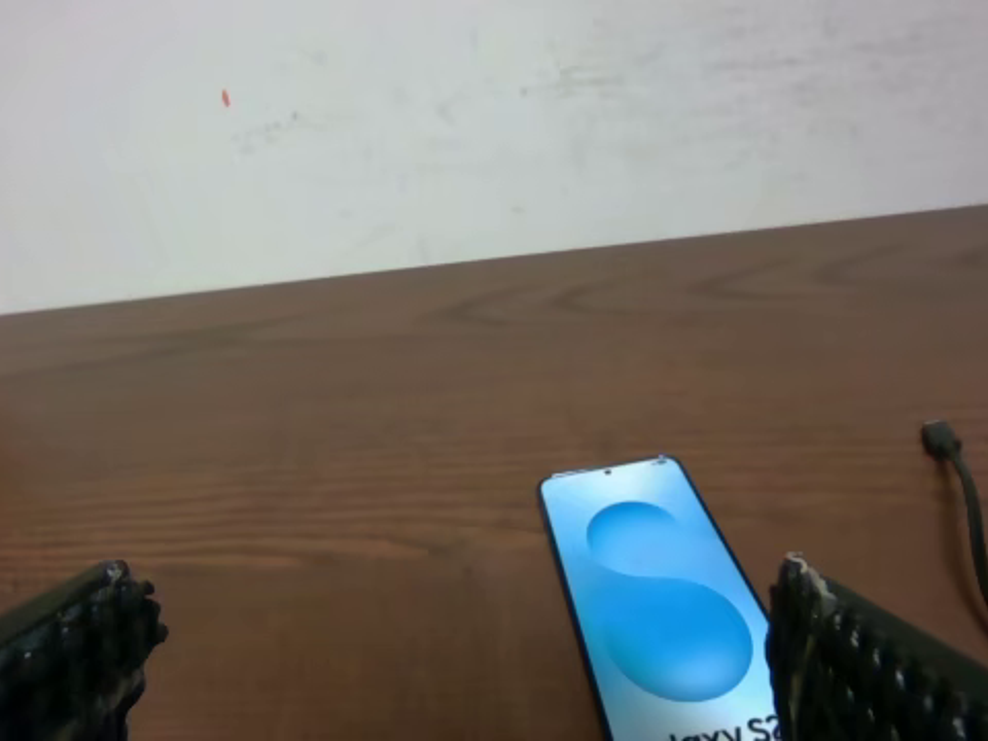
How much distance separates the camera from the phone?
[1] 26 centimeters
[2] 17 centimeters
[1] 26 centimeters
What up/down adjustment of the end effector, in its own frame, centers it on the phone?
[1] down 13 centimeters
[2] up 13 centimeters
[1] down 13 centimeters
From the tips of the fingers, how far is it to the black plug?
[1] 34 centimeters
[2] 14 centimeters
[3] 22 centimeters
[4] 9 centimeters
[1] 34 centimeters
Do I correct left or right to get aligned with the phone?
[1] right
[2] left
[1] right
